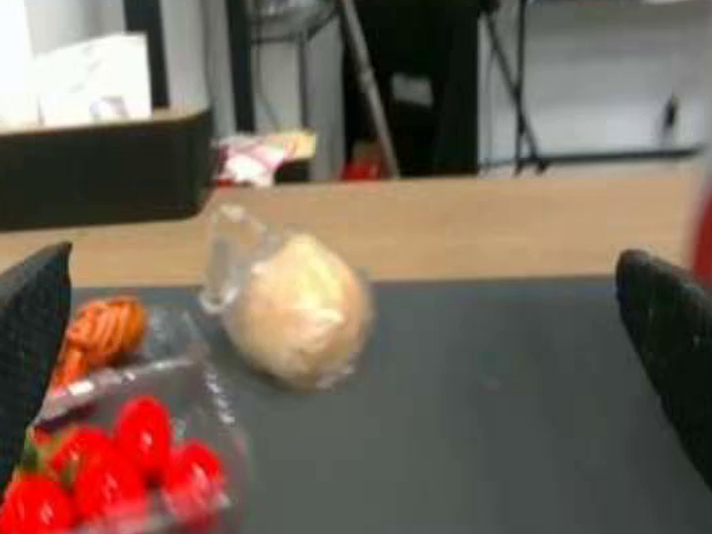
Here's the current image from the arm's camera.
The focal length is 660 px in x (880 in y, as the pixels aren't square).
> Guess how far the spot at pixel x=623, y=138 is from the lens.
Estimated at 106.0 inches.
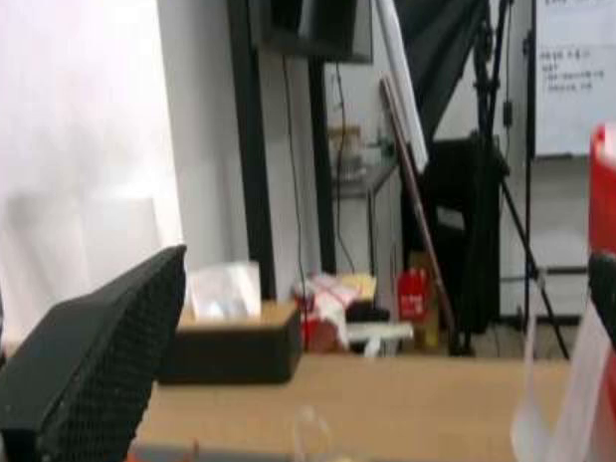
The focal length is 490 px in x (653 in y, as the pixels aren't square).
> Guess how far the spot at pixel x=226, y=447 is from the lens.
Estimated at 25.2 inches.
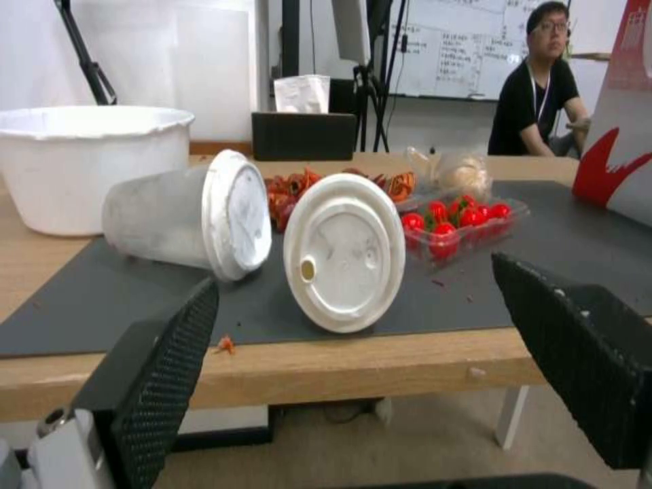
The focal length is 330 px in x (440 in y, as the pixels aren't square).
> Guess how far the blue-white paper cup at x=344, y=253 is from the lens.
Estimated at 9.2 inches.
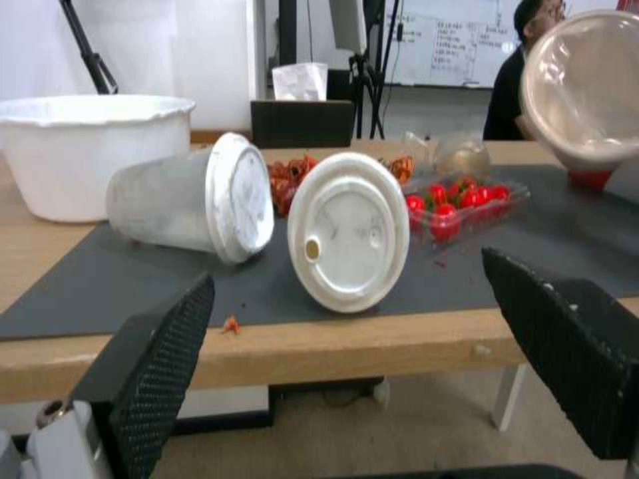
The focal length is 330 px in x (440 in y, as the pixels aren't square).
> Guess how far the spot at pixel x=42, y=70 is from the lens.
Estimated at 28.1 inches.
